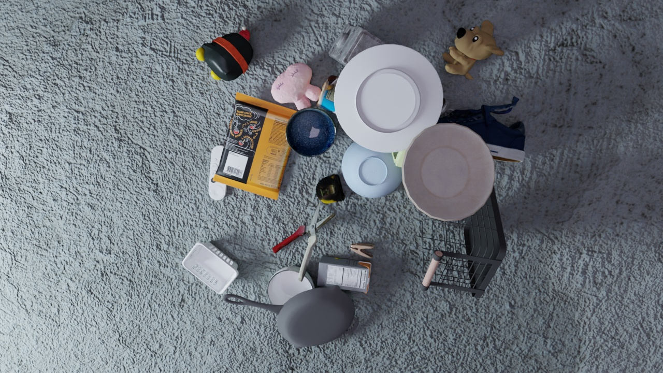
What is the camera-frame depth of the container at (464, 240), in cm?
100.5
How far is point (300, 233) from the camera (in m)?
1.119
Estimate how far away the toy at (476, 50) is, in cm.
101.1
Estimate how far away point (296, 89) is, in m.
1.058
